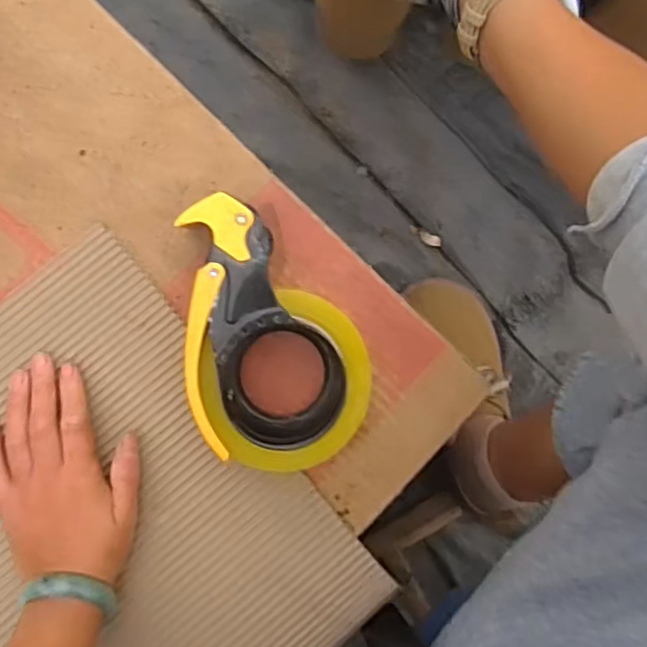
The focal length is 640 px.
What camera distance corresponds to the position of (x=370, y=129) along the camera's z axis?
2.220 ft

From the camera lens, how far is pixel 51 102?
0.429 m

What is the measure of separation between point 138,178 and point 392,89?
13.80 inches

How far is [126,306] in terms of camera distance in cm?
44.7

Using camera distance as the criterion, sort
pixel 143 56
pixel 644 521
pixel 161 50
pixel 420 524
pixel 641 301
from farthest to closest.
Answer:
pixel 420 524 → pixel 161 50 → pixel 143 56 → pixel 644 521 → pixel 641 301

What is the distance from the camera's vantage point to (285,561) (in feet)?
1.580

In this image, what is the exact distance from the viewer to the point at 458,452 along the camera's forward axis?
622 mm

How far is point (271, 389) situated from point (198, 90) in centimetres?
37.2

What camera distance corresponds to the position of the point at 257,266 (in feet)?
1.298

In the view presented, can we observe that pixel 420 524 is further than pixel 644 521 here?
Yes

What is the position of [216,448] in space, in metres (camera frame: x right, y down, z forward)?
(-0.066, 0.072, 0.408)

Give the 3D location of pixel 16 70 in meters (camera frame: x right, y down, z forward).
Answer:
(-0.219, -0.179, 0.423)

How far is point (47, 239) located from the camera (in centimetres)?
44.1

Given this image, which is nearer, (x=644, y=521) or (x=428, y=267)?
(x=644, y=521)

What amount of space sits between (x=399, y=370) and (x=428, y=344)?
2.8cm

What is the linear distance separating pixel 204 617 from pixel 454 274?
0.397m

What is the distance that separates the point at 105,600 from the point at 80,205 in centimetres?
25.6

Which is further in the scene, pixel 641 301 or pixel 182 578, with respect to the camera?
pixel 182 578

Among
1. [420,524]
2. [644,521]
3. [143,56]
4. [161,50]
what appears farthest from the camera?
[420,524]

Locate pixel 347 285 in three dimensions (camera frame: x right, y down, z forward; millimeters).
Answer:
(16, -29, 459)

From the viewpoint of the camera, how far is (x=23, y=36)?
16.52 inches

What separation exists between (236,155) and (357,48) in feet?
0.971

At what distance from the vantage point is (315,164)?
2.257 ft
